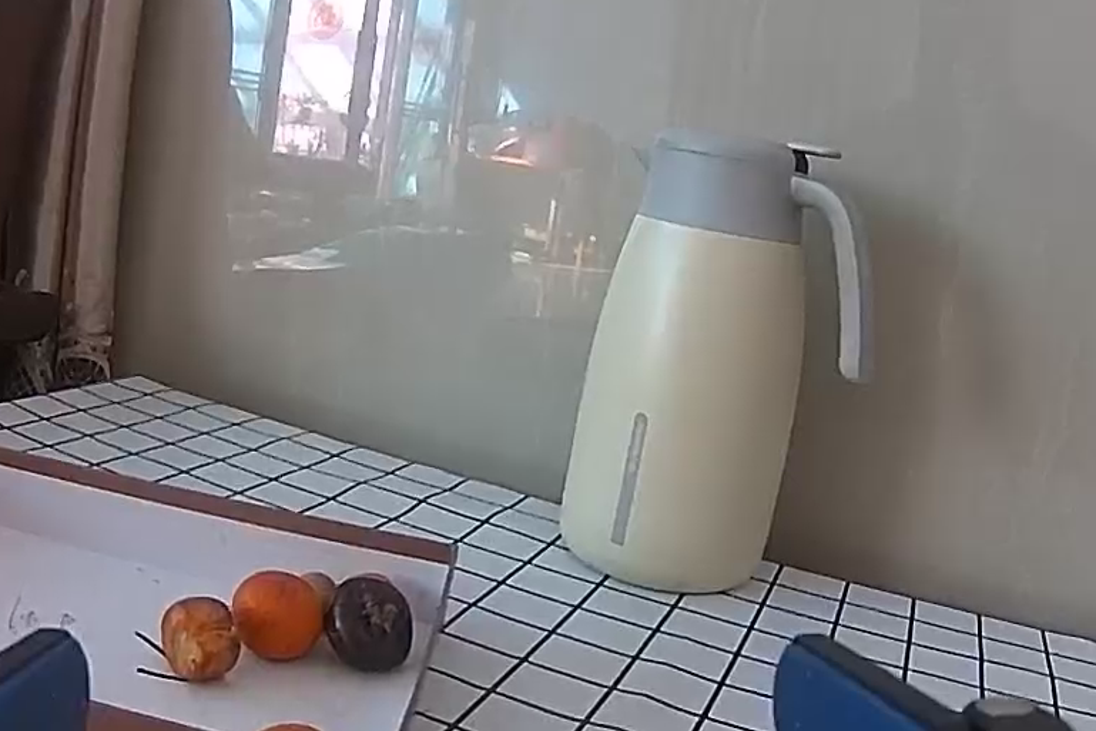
> If a crop mistakenly cut the blemished orange fruit located at (274, 609) out of the photo, which half was kept, left or right?
right
> If the dark fruit located at (369, 629) were shoved to the left across the picture, would it head toward the edge or the middle?
the edge
> To widen the gap between the jug and the dark fruit located at (369, 629), which way in the picture should the jug be slid, left or right?
right
> For the blemished orange fruit located at (274, 609) to have a larger x coordinate than the jug, which way must the x-axis increase across the image: left or right?
left
